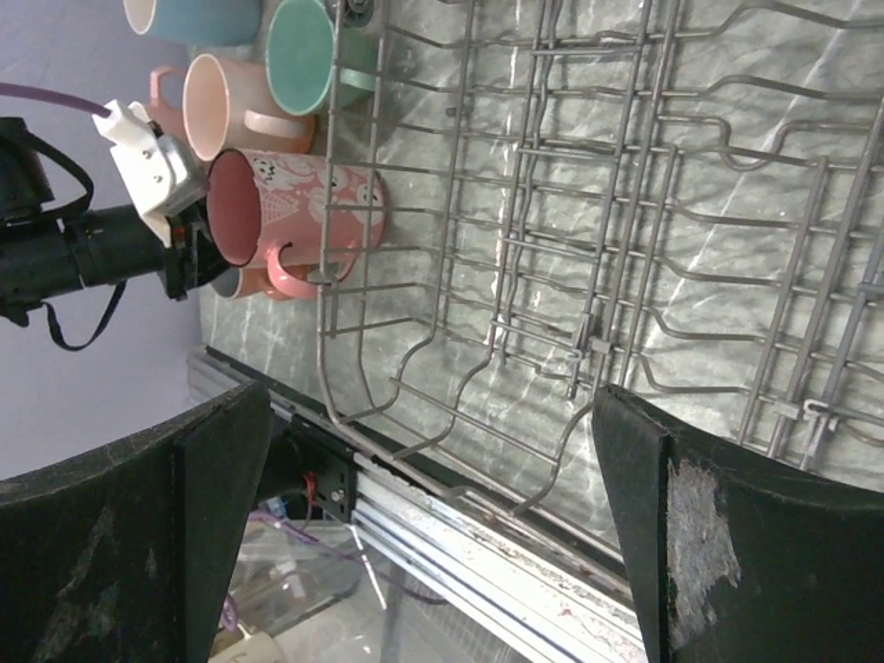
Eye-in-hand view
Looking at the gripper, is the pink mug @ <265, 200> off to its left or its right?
Left.
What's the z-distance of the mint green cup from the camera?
17.0 inches.
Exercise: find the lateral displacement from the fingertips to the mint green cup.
4.7 inches left.
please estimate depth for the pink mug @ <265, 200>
14.6 inches.
